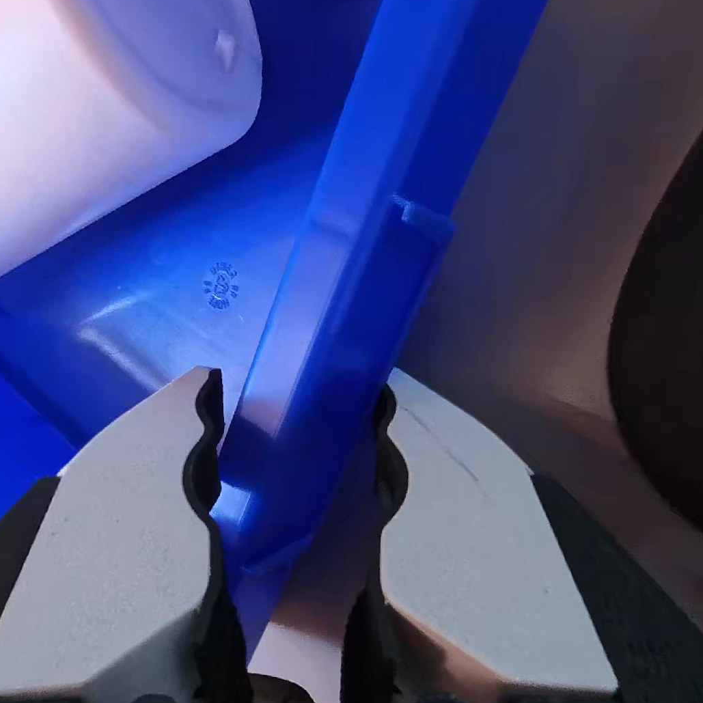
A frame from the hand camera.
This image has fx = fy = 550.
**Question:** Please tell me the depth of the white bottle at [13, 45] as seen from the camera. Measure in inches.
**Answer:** 4.6

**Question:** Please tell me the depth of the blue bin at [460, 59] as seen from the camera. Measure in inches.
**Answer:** 3.6

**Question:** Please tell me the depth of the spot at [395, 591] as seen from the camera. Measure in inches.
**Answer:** 2.8

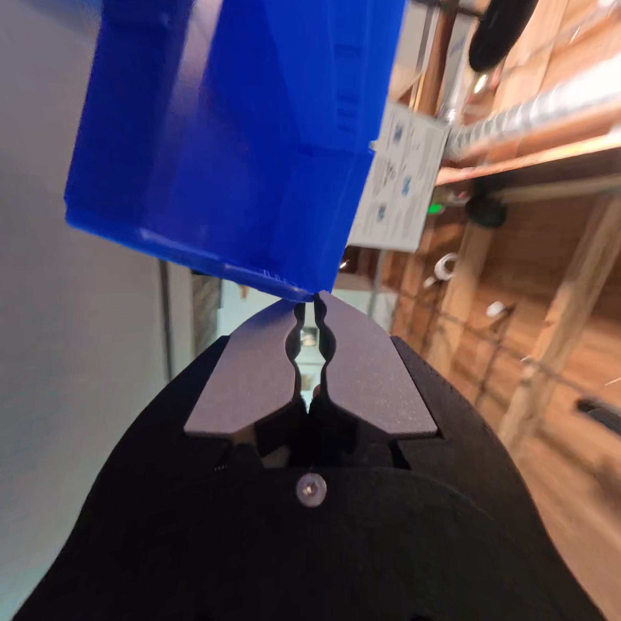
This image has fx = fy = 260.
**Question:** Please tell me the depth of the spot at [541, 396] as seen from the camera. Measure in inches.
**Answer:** 91.6

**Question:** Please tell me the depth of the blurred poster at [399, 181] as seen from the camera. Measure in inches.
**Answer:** 23.2

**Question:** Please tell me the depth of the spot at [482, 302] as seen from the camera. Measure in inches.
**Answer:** 124.7

